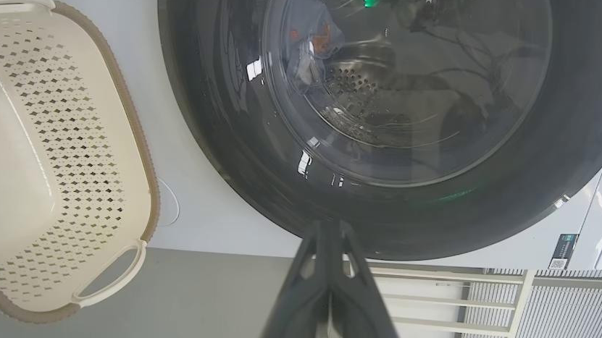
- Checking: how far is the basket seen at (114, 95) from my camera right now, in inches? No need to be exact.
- About 17 in
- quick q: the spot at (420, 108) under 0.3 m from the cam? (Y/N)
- N
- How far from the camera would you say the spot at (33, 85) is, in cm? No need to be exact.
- About 43 cm
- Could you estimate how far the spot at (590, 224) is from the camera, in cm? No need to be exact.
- About 38 cm
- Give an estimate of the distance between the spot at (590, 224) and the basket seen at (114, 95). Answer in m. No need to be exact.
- About 0.58 m
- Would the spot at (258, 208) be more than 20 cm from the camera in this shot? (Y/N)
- Y
